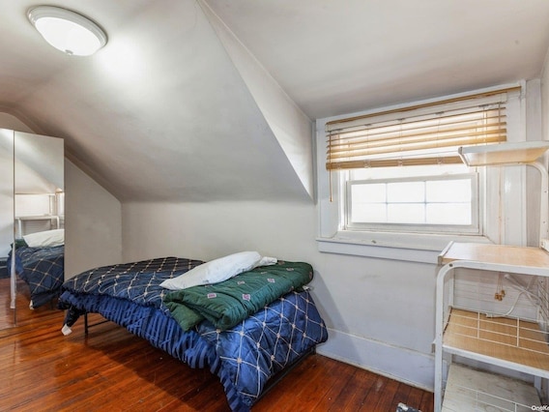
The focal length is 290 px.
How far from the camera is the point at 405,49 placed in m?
1.47

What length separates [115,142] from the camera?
8.79 feet

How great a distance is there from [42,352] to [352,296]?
243cm

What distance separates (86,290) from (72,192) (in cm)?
192

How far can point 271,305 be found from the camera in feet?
5.73

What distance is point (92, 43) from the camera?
5.19ft

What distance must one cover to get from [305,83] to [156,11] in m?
0.90

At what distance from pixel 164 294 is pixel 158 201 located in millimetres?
1875

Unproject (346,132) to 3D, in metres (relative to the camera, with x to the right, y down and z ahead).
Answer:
(0.51, -0.53, 2.12)

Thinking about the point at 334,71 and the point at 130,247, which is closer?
the point at 334,71

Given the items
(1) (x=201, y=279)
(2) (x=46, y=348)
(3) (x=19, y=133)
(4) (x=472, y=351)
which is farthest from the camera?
(3) (x=19, y=133)

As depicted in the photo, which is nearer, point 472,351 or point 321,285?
point 472,351

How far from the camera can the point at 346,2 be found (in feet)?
4.16

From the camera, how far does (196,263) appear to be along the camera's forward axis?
2729mm

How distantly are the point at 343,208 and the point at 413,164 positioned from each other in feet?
1.85

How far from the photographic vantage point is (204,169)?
2.53 m

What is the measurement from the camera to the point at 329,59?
5.24 feet

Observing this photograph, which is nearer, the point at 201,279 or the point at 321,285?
the point at 201,279

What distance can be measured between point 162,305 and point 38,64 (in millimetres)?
1888

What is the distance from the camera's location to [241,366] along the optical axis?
4.53ft

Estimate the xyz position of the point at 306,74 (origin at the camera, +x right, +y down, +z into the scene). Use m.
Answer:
(0.19, -0.78, 1.74)

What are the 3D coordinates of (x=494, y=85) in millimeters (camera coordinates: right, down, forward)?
(1185, -650, 1631)

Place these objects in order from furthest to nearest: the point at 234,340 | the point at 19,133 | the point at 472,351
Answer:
the point at 19,133
the point at 234,340
the point at 472,351
